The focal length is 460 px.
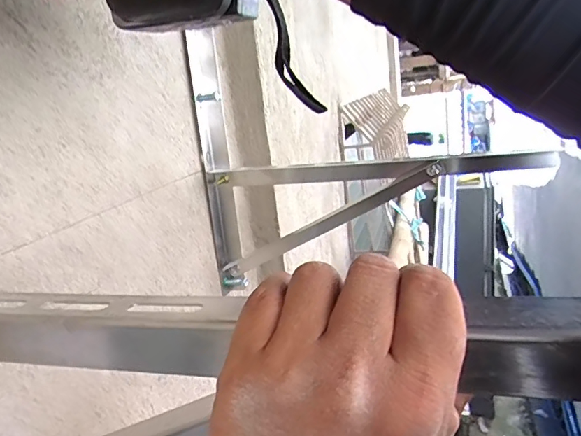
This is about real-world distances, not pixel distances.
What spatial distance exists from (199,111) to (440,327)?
546 mm

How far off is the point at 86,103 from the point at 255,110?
0.341 metres

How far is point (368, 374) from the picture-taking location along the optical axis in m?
0.154

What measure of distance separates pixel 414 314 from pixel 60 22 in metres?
0.415

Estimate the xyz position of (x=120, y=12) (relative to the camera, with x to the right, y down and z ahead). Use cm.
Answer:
(-12.1, -14.6, 32.8)

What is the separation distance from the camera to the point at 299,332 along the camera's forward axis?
0.554 feet

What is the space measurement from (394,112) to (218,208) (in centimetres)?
166.9

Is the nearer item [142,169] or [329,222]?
[142,169]

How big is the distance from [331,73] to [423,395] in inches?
51.97

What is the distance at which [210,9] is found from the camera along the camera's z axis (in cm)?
32.3

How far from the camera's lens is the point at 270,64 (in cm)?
76.9

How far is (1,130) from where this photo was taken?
35.9 cm

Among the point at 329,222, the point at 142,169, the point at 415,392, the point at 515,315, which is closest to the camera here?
the point at 415,392

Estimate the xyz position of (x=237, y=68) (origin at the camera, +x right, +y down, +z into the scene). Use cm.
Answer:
(-8.4, -23.7, 73.2)

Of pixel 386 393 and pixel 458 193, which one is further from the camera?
pixel 458 193

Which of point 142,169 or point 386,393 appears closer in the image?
point 386,393

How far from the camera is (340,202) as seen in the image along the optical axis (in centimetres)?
152.1

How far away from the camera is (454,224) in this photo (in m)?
2.814

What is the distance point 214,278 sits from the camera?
67.7cm

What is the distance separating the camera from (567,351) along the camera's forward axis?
16.1cm

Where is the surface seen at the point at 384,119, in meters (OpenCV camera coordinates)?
(0.443, -0.463, 2.152)

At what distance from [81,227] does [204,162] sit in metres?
0.245

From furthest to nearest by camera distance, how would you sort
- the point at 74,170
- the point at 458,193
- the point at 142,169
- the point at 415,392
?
1. the point at 458,193
2. the point at 142,169
3. the point at 74,170
4. the point at 415,392
